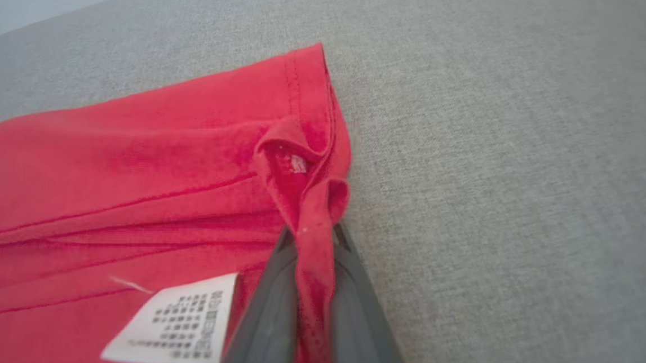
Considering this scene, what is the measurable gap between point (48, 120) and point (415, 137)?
0.183 m

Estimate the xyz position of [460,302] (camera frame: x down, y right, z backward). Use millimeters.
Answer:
(39, 44, -85)

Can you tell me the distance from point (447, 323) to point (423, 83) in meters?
0.108

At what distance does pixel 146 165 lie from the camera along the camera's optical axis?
4.57 inches

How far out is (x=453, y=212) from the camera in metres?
0.101

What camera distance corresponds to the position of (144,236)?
0.105 m

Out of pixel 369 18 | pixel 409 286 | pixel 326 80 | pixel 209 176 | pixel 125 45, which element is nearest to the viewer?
pixel 409 286

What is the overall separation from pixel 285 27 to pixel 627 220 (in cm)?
19.2

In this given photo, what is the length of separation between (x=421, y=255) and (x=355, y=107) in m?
0.074

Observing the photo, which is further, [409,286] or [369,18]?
[369,18]

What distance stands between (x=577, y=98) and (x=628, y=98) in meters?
0.024

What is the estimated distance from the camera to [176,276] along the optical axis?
97 millimetres

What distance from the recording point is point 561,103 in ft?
0.401

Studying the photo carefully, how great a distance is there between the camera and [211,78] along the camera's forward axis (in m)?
0.140

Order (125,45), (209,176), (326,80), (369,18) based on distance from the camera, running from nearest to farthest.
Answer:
(209,176), (326,80), (369,18), (125,45)

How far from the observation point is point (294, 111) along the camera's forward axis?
0.125 metres

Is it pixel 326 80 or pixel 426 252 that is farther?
pixel 326 80

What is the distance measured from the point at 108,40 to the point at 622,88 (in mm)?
318

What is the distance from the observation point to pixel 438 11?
0.560 feet

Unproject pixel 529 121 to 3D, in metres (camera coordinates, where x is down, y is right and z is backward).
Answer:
(-0.026, 0.089, -0.119)

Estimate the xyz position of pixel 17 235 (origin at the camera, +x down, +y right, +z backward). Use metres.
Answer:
(0.022, -0.128, -0.108)

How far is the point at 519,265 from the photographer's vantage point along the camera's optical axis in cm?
8.9

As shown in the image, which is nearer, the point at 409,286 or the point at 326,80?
the point at 409,286
